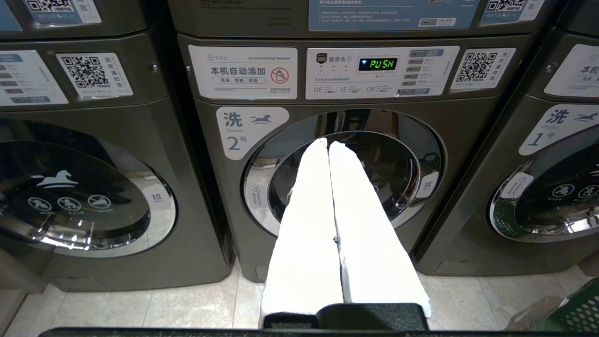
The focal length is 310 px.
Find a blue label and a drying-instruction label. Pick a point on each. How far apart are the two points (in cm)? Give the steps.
Blue label: pixel (338, 15), depth ≈ 49.1 cm
Drying-instruction label: pixel (242, 73), depth ≈ 56.0 cm
Difference in the image plane ≈ 18.1 cm
Depth difference = 56.0 - 49.1 = 6.9 cm
Total distance = √(difference in the image plane² + depth difference²) = √(18.1² + 6.9²) = 19.4 cm
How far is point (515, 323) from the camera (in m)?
1.144
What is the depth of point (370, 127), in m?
0.681
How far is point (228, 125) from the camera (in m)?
0.648
